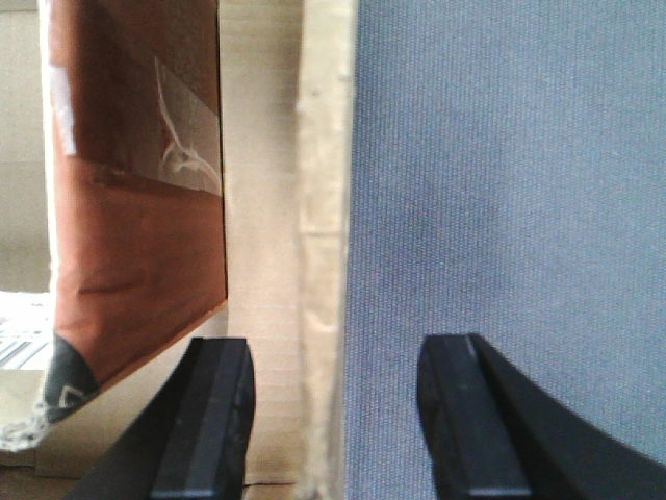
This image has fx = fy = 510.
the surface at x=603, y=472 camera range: 0.063 m
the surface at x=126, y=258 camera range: 0.113 m
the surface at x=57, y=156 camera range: 0.092 m
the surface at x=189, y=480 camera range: 0.069 m
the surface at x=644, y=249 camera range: 0.264 m
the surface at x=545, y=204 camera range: 0.265 m
